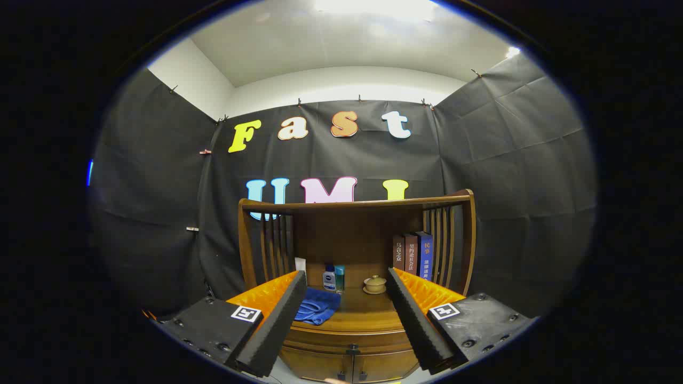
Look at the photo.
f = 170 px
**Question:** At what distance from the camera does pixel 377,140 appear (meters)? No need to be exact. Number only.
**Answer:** 1.20

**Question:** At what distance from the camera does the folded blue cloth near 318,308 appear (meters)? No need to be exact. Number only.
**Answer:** 0.38

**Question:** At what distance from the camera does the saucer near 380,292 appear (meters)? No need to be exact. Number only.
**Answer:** 0.54

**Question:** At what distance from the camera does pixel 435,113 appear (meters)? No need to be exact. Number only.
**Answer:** 1.27

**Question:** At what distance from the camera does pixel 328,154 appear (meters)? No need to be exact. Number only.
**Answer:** 1.17

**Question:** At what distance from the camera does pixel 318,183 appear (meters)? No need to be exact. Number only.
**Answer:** 1.10

